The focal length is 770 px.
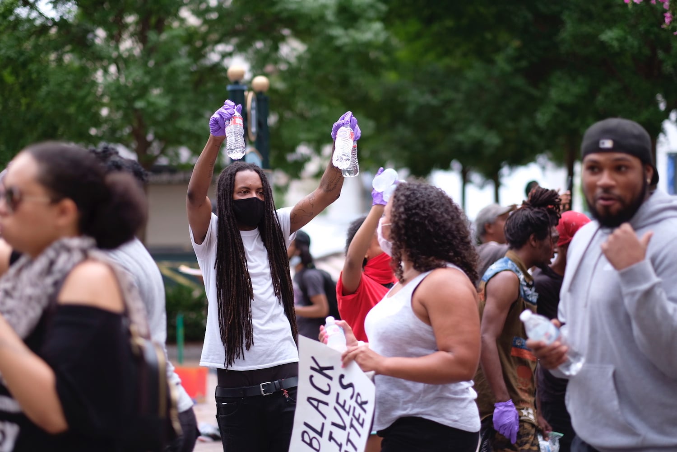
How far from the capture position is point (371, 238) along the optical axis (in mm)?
4059

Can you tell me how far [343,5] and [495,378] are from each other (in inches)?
462

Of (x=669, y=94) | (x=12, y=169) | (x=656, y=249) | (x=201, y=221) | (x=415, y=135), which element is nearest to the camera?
(x=12, y=169)

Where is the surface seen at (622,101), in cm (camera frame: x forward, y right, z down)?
(1202, 443, -194)

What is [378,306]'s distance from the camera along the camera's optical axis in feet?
10.7

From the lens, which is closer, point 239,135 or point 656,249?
point 656,249

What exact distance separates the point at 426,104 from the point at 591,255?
1507cm

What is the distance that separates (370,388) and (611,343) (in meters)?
1.01

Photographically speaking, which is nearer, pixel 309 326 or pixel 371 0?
pixel 309 326

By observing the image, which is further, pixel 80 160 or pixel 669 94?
pixel 669 94

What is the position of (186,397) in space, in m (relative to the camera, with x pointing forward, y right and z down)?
(3.14, -0.62, 0.70)

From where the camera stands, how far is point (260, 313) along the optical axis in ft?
13.0

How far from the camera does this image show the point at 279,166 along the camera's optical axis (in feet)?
54.5

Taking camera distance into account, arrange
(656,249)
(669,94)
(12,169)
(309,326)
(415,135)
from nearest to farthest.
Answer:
(12,169), (656,249), (309,326), (669,94), (415,135)

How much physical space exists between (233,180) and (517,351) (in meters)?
1.84

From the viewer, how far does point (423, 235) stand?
3.17 meters

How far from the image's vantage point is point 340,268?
1384 cm

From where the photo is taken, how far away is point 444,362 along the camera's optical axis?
2904 millimetres

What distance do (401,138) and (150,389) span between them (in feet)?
54.3

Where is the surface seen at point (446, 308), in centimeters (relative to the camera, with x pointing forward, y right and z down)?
(294, 41, 31)

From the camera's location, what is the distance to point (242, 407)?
3.83m

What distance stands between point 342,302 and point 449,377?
168cm

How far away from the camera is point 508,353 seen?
429cm
